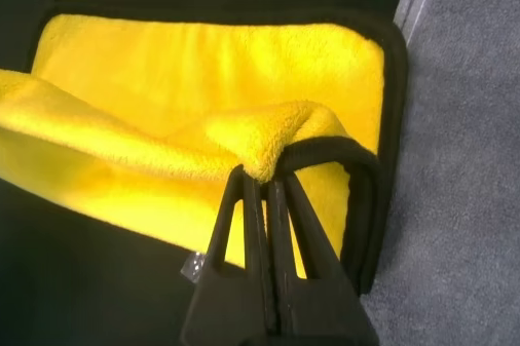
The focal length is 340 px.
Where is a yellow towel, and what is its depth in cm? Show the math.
Location: (154, 103)
Endpoints: (139, 231), (146, 22)
Apparent size = √((146 − 139)² + (231 − 22)²) = 209 px
Actual size ≈ 14.9 cm
Depth = focal length × actual size / apparent size = 340 × 14.9 / 209 = 24.2 cm
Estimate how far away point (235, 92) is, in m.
0.207
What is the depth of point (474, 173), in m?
0.159
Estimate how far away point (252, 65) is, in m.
0.204
